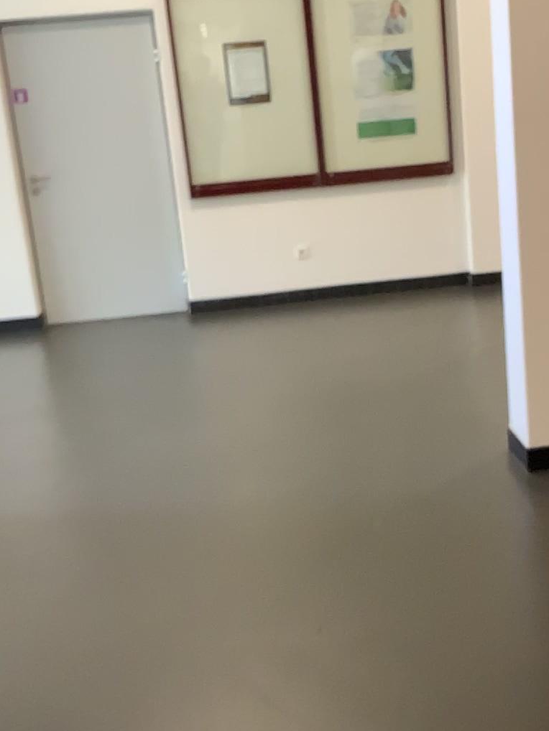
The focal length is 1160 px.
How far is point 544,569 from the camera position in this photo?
3546 millimetres

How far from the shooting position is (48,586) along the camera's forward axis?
3.82 metres

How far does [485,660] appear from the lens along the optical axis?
3.04 metres

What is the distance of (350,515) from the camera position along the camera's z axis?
4.14m

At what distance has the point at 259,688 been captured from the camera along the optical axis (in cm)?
305

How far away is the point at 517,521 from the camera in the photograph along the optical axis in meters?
3.95

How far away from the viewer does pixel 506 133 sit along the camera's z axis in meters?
4.11

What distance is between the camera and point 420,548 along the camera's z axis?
12.5 ft

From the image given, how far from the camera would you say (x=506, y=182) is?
4166 mm
